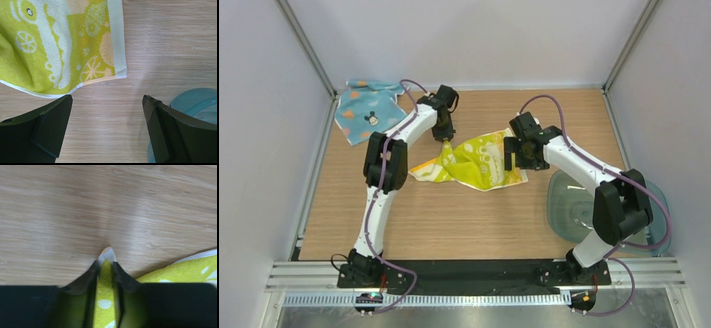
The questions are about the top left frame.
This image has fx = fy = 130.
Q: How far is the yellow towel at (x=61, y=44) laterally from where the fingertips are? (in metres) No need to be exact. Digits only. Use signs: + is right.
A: -0.07
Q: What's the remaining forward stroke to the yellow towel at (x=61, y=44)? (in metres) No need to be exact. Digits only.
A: 0.09
